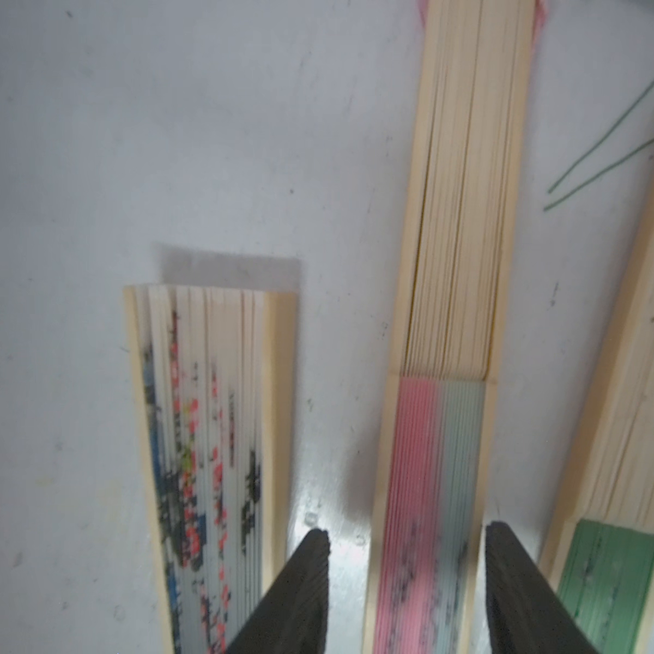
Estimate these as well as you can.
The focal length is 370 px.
Question: To get the tool pointing straight at the black-and-red inked fan located at x=208, y=424, which way do I go and by how much? Use centimetres. Roughly is fine. Answer in JSON. Use signs: + is right and down.
Answer: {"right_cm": -4, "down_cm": -3}

Question: Along the approach vector, what's the offset from the TCP to the black-and-red inked fan located at x=208, y=424? Use centimetres. Roughly is fine. Answer in JSON.
Answer: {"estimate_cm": 1}

Question: Give me the side offset to the green fan located at x=616, y=571, measured from the fingertips. Use centimetres. Roughly is fine. Answer in JSON. Use signs: + is right.
Answer: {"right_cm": 7}

